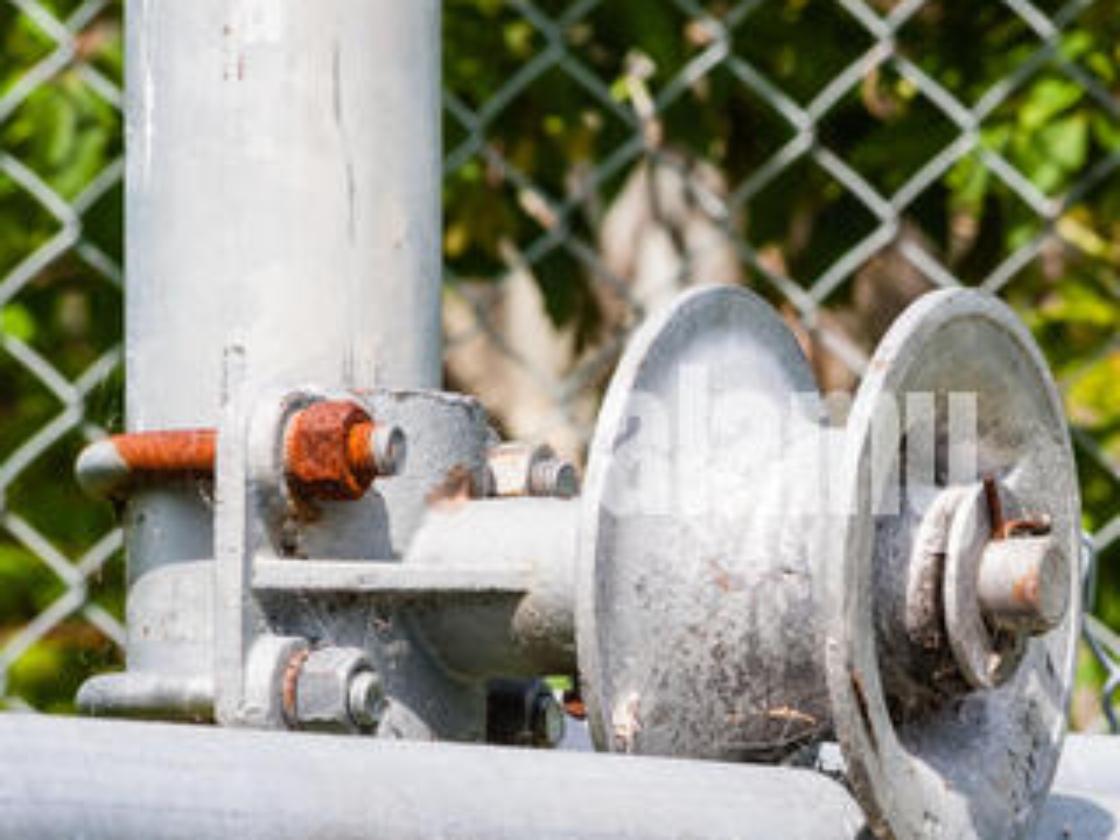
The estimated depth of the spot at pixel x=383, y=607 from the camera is 735 millimeters.
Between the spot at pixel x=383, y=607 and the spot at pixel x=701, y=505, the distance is 70 millimeters.
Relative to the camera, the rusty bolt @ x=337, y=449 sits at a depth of 716 millimeters.
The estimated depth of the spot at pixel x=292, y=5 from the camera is 748 millimeters.
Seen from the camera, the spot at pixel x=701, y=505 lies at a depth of 714 millimeters.
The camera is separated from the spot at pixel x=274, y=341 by 749 millimeters.
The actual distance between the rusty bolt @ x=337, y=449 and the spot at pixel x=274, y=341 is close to 43 millimeters.
